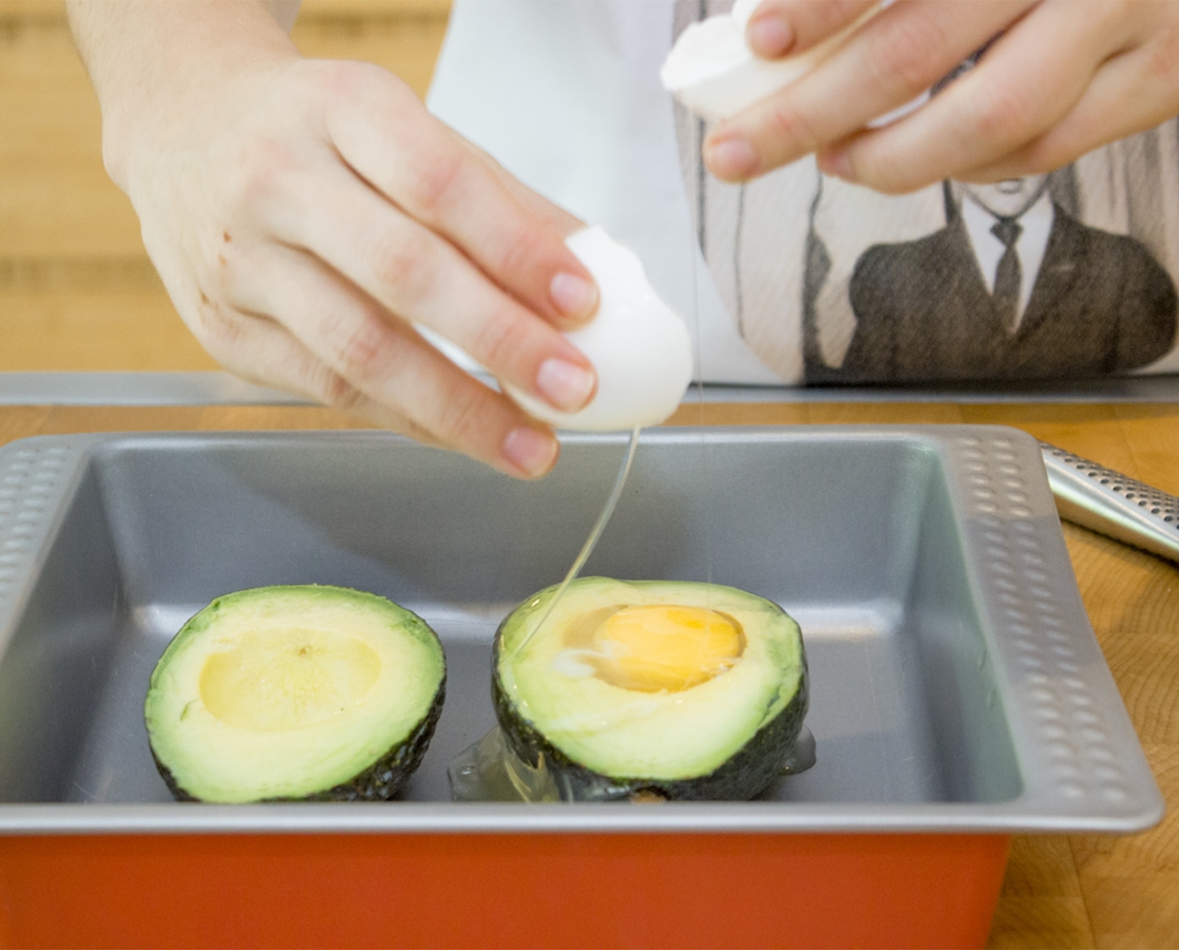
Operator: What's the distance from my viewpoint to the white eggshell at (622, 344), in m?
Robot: 0.463
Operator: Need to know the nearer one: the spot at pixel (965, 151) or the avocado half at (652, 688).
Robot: spot at pixel (965, 151)
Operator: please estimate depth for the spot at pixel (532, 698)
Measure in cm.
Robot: 52.4
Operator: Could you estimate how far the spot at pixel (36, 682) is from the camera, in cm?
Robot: 54.5
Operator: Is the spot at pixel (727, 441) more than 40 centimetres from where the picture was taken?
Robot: yes
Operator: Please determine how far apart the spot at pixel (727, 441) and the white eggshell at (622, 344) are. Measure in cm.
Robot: 15.0
